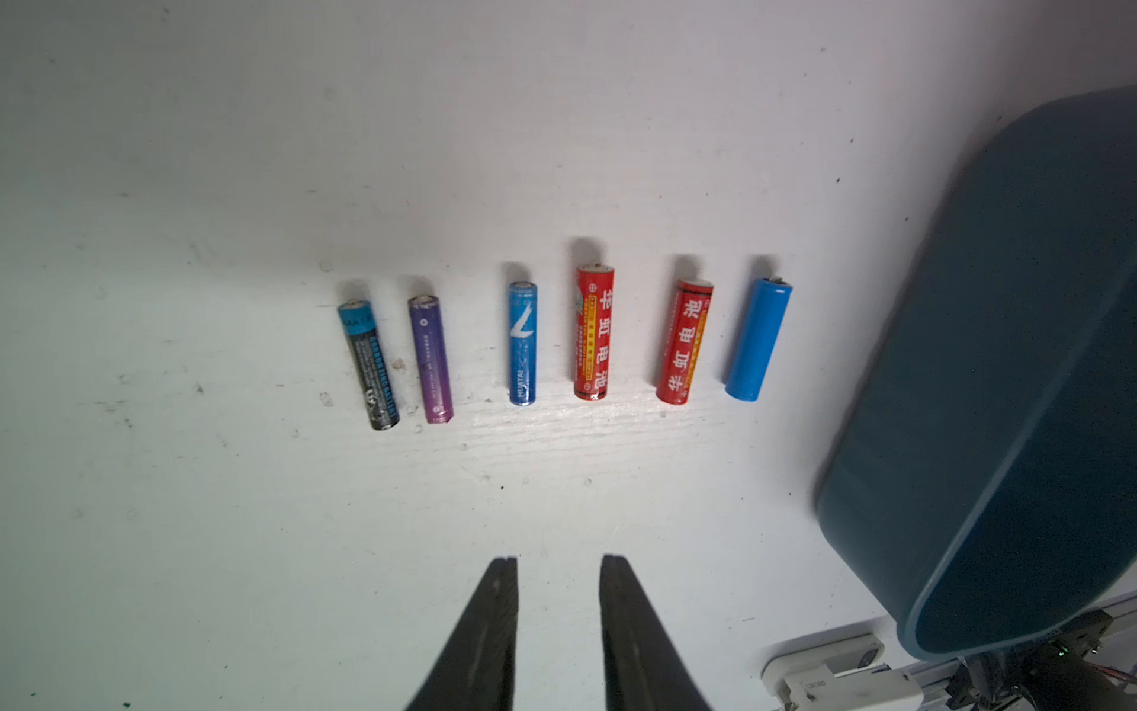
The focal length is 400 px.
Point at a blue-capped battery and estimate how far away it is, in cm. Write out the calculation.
Location: (771, 290)
Endpoints: (737, 398), (776, 278)
Size in the image = √((776 - 737)² + (398 - 278)²) = 126 px
Real size ≈ 4.9 cm
Distance = focal length · real size / size in the image = 400 · 4.9 / 126 = 15.6 cm
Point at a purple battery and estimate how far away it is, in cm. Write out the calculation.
Location: (424, 304)
Endpoints: (423, 296), (439, 423)
Size in the image = √((439 - 423)² + (423 - 296)²) = 128 px
Real size ≈ 4.4 cm
Distance = focal length · real size / size in the image = 400 · 4.4 / 128 = 13.8 cm
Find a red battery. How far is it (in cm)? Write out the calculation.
Location: (693, 292)
Endpoints: (670, 403), (696, 279)
Size in the image = √((696 - 670)² + (403 - 279)²) = 127 px
Real size ≈ 4.8 cm
Distance = focal length · real size / size in the image = 400 · 4.8 / 127 = 15.1 cm
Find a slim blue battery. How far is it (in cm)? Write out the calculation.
Location: (357, 317)
Endpoints: (352, 300), (389, 428)
Size in the image = √((389 - 352)² + (428 - 300)²) = 133 px
Real size ≈ 4.3 cm
Distance = focal length · real size / size in the image = 400 · 4.3 / 133 = 12.9 cm
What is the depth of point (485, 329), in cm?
14.6
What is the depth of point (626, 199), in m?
0.141
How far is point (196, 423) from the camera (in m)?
0.134
